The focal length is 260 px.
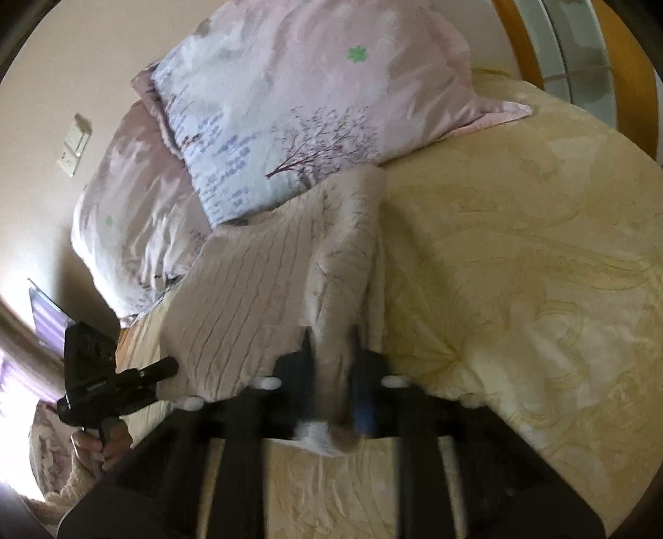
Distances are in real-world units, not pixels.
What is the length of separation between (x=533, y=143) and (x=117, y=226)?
0.66 meters

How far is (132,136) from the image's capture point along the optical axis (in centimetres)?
30.6

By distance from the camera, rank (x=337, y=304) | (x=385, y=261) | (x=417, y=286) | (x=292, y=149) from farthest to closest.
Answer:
(x=292, y=149)
(x=385, y=261)
(x=417, y=286)
(x=337, y=304)

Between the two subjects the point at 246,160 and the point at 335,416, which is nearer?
the point at 335,416

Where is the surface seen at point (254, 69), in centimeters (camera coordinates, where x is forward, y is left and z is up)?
(22.2, 9.1, 23.8)

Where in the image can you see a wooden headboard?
(638, 83)

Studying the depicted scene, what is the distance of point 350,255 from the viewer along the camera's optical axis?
5.69 inches

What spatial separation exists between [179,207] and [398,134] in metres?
0.36

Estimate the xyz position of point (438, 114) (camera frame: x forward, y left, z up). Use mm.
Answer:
(224, -117, 171)

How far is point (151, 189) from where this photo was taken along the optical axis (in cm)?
35.4

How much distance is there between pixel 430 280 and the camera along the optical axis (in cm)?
16.4

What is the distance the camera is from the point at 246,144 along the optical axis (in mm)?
271

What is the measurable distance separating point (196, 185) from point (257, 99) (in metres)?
0.17

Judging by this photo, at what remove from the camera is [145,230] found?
0.39m

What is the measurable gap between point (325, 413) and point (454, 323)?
9.2 centimetres

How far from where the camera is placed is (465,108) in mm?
222

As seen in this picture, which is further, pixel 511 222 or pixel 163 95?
pixel 163 95

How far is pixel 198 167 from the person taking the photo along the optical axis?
1.040ft
